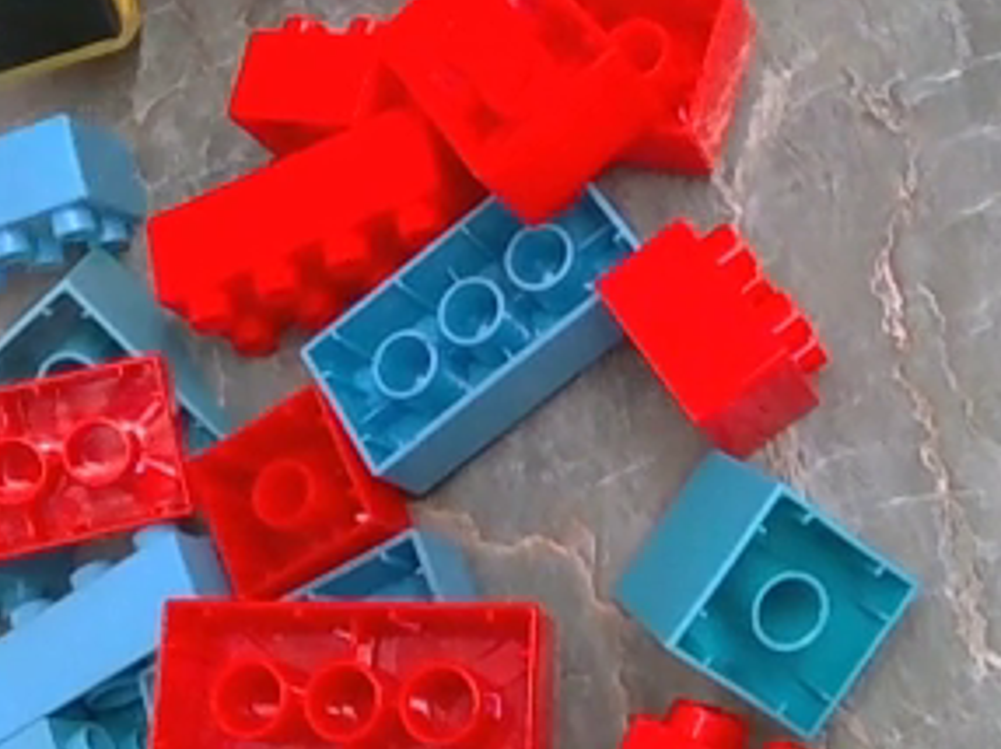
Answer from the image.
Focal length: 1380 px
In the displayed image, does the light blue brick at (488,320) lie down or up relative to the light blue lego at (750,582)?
Up.

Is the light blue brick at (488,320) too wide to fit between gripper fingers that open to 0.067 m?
No.

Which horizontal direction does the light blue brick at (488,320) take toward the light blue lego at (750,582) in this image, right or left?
Right.

